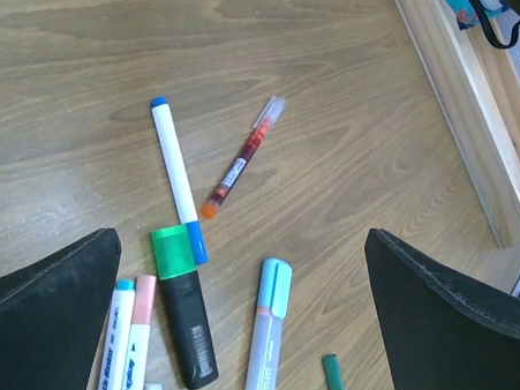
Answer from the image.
If the camera wanted to lean toward the green cap at pixel (173, 254), which way would it lean, left or right?
left

Seen from the wrist camera, if the green cap at pixel (173, 254) were carried over to a box held by the gripper, which way would the green cap at pixel (173, 254) move, left or right?
right

